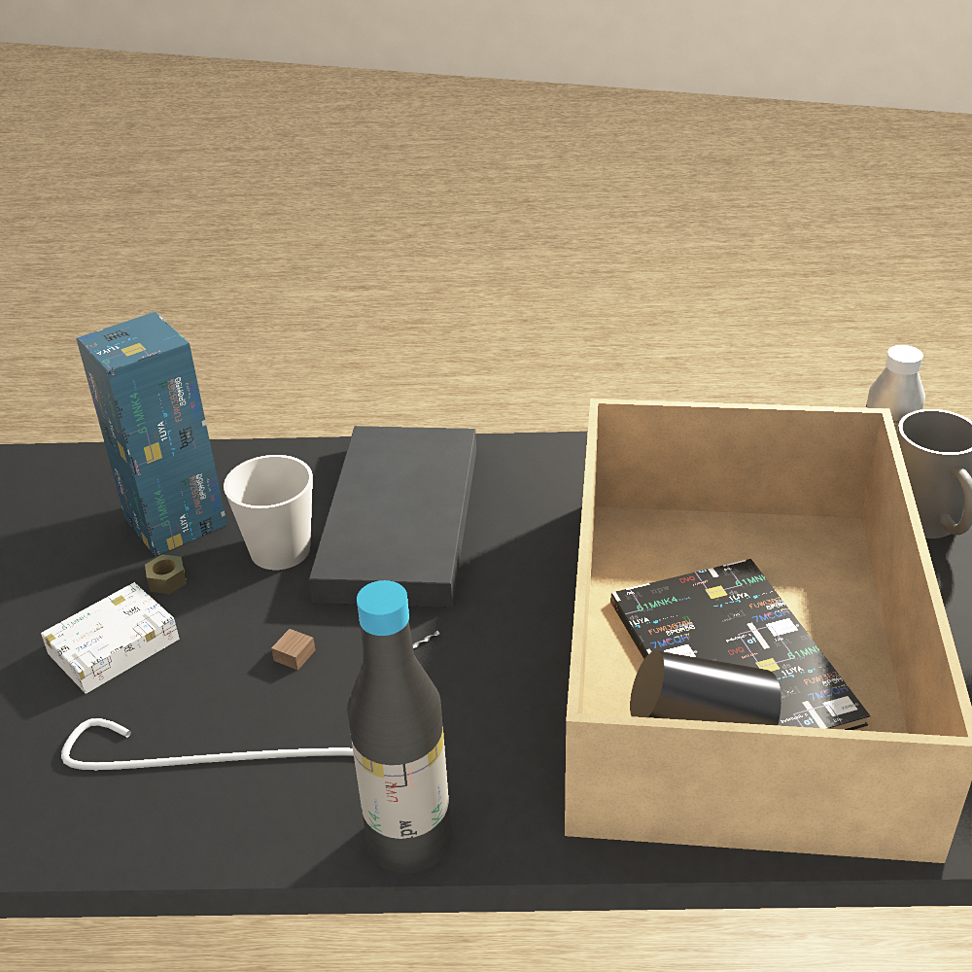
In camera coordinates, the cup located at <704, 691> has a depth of 32.8 in.
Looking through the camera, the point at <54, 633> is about 39.4 in away.
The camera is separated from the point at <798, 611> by 40.4 in.
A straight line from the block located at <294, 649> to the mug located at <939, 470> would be 22.6 in long.
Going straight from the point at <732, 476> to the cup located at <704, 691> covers 12.7 in.
